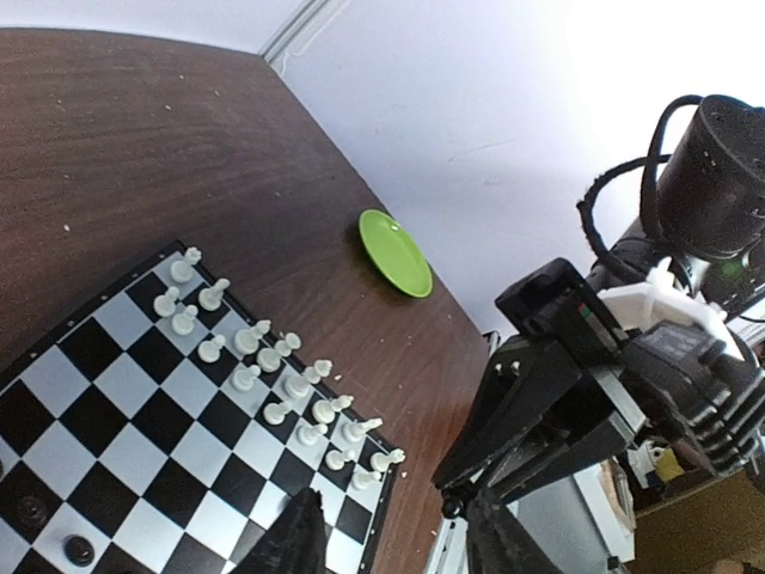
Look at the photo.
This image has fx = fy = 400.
gripper approach distance the board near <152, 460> = 7.2 centimetres
end effector lateral offset to the board = left by 14.1 centimetres
the black pawn near <80, 553> left/right of gripper = left
the black pawn near <80, 553> distance to camera = 13.0 centimetres
